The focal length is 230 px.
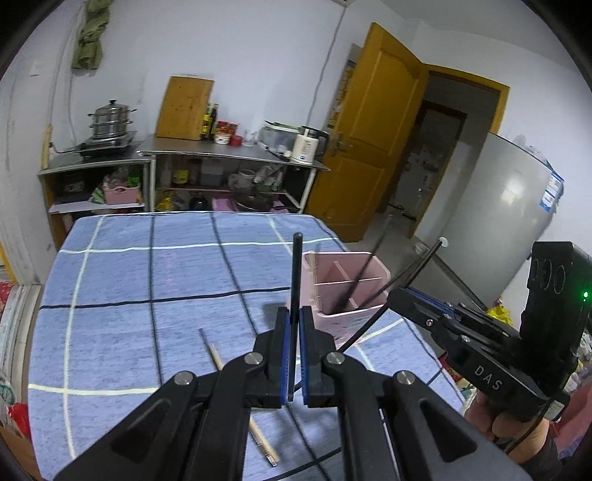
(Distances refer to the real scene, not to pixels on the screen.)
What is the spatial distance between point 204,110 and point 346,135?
99.8 centimetres

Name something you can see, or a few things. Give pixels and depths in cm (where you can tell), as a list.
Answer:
- blue checked cloth (148, 278): 36.5 cm
- pink basket (348, 292): 33.3 cm
- steel counter (229, 150): 122.3 cm
- black chopstick (297, 266)
- wooden chopstick (261, 437): 21.8 cm

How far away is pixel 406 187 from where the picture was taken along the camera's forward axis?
3436 mm

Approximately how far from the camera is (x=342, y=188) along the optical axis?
1.761m

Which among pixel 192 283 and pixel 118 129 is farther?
pixel 118 129

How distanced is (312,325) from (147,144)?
139.5 centimetres

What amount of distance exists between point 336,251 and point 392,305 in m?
0.473

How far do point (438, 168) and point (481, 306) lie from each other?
3264 mm

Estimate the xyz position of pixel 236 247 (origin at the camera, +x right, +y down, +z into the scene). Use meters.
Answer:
(-0.128, -0.015, 0.516)

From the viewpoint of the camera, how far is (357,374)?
2.73 inches

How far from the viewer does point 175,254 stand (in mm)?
437

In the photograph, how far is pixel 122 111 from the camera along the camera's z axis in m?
0.790

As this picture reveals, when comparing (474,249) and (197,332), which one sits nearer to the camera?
(197,332)

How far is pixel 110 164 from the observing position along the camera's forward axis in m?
0.796

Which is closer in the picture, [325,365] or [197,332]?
[325,365]

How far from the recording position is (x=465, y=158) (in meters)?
2.041

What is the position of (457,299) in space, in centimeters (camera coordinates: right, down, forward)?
(86.7, 23.6, 95.2)

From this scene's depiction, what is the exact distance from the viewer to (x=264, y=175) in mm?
1605
